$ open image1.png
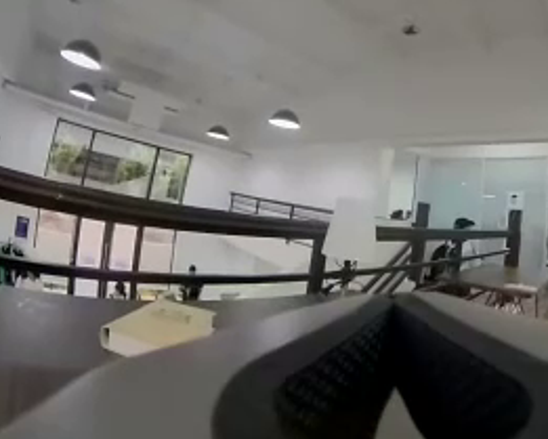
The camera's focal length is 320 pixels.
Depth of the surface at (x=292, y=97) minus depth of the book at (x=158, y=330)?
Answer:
5.60 m
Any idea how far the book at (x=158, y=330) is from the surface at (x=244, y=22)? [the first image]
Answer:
4.74 m
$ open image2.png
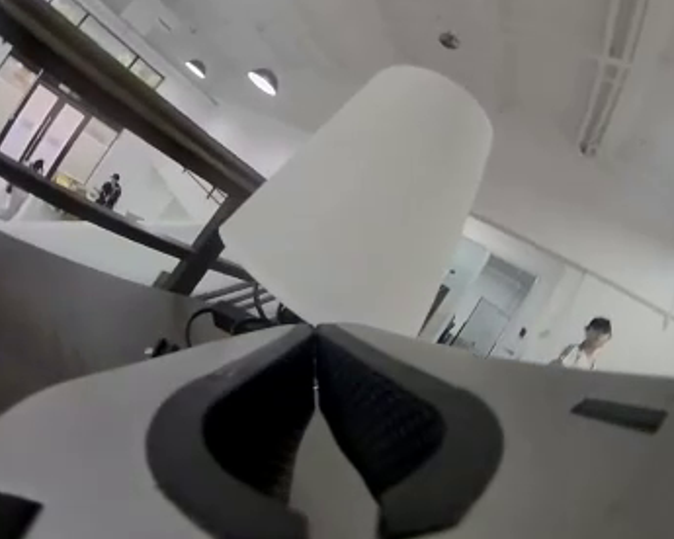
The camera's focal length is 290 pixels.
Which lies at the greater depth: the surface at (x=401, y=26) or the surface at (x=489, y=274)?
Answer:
the surface at (x=489, y=274)
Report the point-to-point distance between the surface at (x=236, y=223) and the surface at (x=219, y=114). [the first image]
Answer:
6.72 m
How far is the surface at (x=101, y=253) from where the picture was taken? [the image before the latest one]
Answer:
7.51 m
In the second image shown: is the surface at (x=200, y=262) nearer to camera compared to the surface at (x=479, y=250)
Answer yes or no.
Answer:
yes
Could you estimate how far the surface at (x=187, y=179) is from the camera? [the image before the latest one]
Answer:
7.57 m
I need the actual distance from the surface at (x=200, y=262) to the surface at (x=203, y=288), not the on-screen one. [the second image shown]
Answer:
2.09 m
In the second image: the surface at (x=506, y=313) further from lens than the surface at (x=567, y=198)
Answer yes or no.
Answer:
yes
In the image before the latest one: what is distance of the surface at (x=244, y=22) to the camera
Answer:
4.24 m
